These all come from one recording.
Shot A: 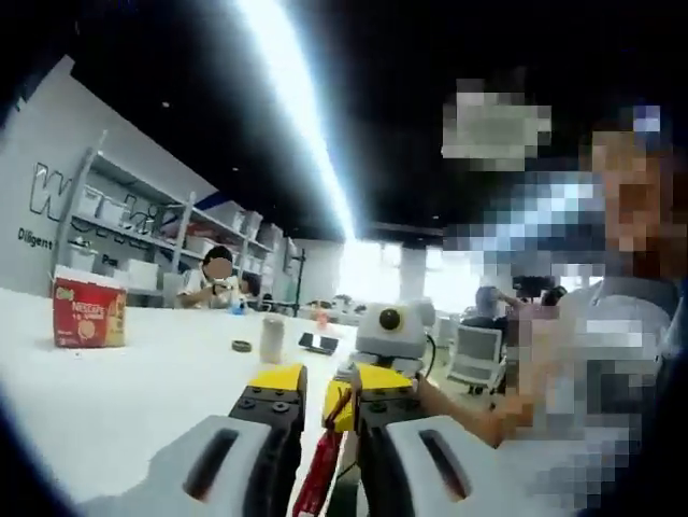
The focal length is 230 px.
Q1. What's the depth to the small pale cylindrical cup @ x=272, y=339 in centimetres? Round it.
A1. 69 centimetres.

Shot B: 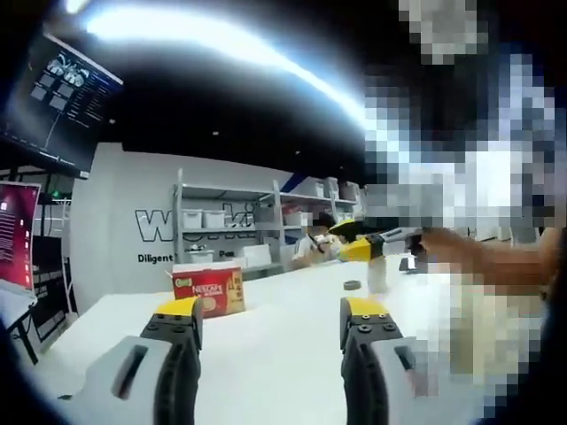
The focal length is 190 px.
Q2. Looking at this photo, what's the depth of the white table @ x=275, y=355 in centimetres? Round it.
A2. 30 centimetres.

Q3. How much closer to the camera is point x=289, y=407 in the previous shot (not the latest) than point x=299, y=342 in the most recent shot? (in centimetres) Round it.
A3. 29 centimetres.

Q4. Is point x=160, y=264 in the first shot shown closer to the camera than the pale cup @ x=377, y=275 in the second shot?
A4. No.

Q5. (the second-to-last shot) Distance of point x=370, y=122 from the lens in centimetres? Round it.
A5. 191 centimetres.

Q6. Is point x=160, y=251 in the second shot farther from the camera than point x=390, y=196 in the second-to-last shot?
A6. No.

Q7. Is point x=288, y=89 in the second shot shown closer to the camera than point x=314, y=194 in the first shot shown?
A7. Yes.

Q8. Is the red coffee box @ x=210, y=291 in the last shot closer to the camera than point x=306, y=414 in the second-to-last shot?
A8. No.

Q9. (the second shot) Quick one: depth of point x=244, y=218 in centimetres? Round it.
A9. 319 centimetres.

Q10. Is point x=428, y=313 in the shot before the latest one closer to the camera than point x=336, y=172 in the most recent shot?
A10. Yes.

